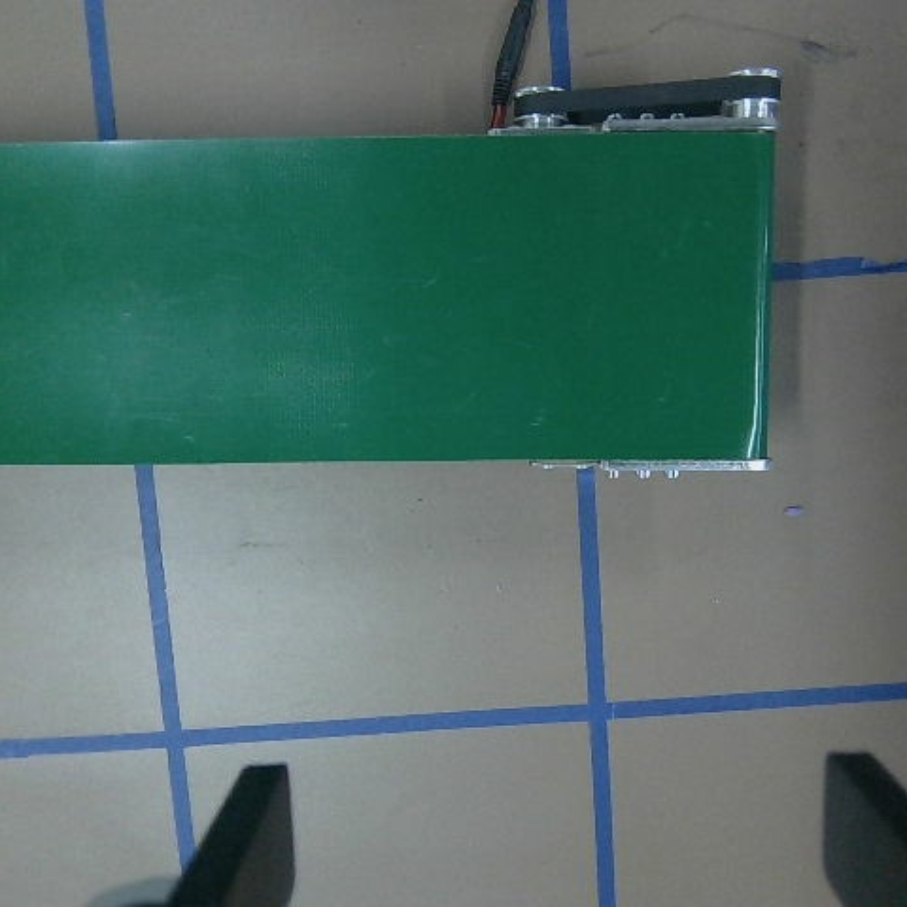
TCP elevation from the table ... 32.6 cm.
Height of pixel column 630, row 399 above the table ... 7.0 cm.
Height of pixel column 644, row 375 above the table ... 6.9 cm.
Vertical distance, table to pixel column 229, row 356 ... 6.9 cm.
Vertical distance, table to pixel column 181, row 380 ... 7.0 cm.
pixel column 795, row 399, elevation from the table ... 0.0 cm.
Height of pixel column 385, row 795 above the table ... 0.0 cm.
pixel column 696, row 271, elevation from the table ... 6.8 cm.
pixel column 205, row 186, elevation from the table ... 6.7 cm.
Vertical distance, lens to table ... 47.7 cm.
